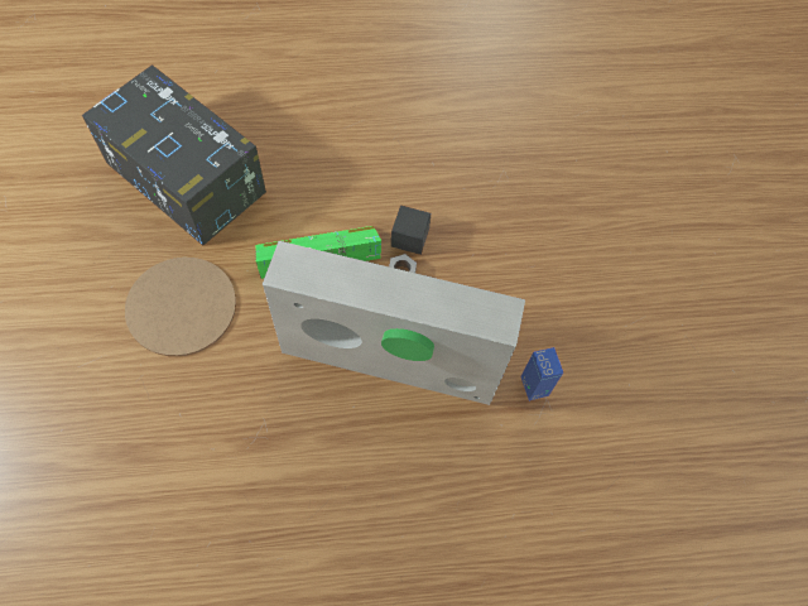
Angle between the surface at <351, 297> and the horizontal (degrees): 0
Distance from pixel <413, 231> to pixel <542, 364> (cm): 18.6
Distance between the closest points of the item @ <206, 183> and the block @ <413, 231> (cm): 14.2
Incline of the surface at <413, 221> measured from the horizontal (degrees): 0
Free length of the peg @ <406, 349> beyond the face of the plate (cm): 0.8
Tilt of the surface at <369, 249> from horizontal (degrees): 89
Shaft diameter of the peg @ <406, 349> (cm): 4.2
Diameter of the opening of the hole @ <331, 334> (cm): 5.3
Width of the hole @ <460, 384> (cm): 2.9
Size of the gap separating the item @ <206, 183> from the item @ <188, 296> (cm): 1.6
